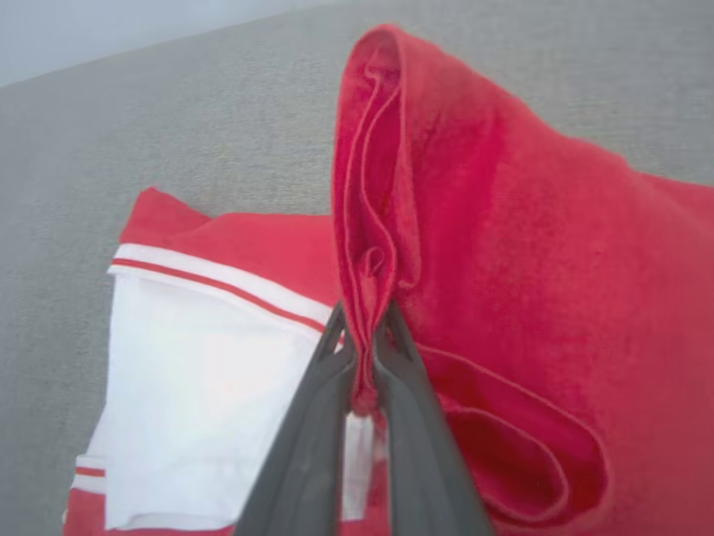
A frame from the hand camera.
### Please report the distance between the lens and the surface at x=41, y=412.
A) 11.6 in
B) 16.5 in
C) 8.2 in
C

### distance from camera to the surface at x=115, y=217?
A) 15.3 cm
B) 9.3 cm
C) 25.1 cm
C

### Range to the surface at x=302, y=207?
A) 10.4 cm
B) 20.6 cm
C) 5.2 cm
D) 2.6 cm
B

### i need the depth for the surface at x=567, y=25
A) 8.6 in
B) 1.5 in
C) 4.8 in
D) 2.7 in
A

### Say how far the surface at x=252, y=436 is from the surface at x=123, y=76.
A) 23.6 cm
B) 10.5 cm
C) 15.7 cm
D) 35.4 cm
D

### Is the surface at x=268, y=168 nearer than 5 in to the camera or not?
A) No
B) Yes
A

